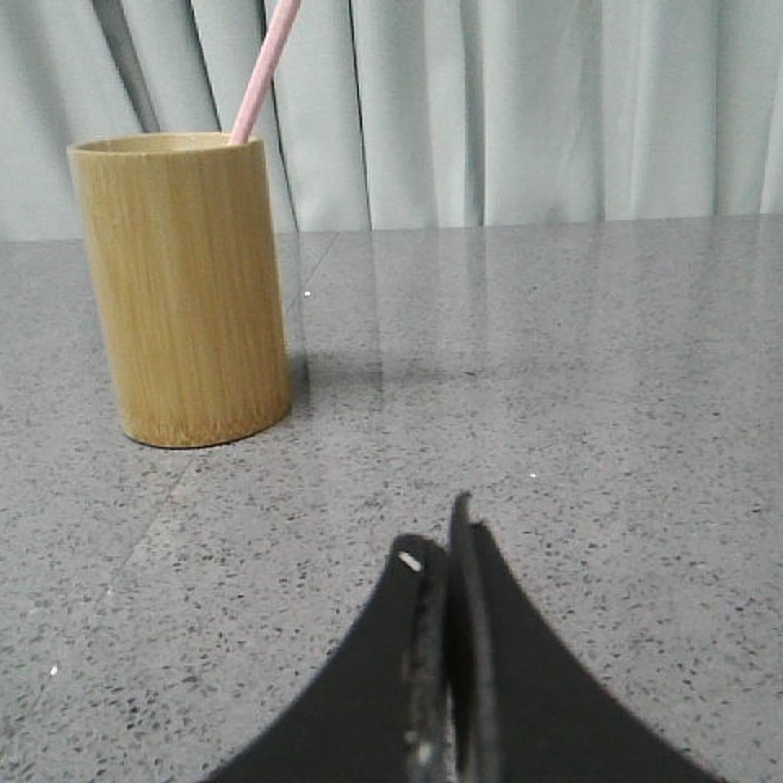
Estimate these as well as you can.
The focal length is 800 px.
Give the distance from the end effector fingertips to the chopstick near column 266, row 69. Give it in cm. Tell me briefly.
Distance is 26.7cm.
